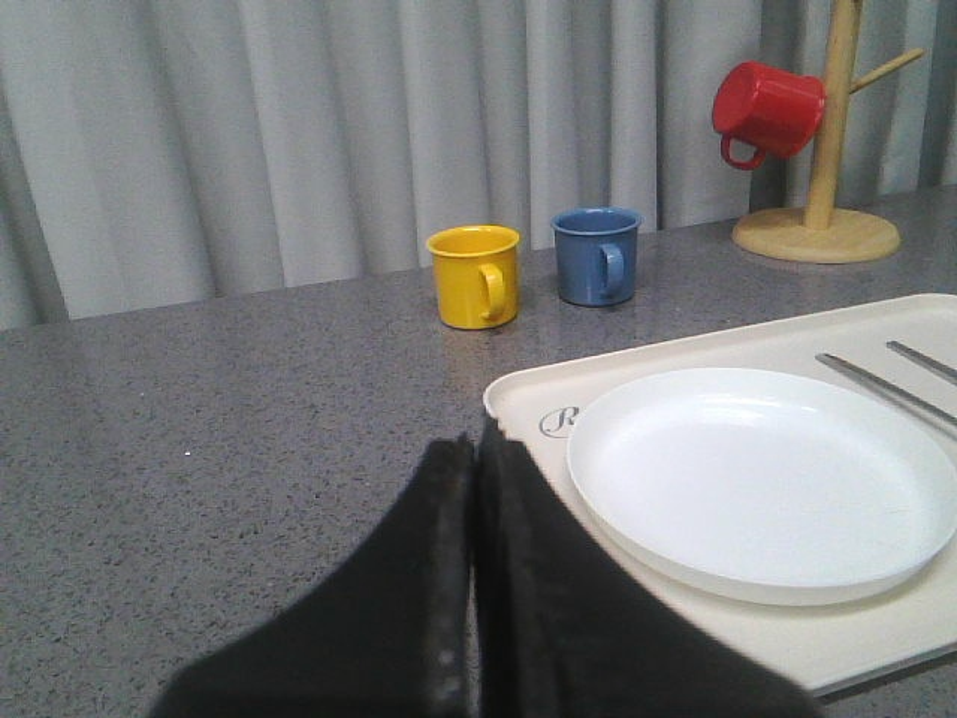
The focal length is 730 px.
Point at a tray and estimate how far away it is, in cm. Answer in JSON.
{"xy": [835, 646], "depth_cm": 29.3}
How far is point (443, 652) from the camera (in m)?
0.06
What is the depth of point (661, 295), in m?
0.65
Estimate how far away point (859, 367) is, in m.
0.50
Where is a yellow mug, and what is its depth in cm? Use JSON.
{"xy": [476, 255], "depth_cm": 57.5}
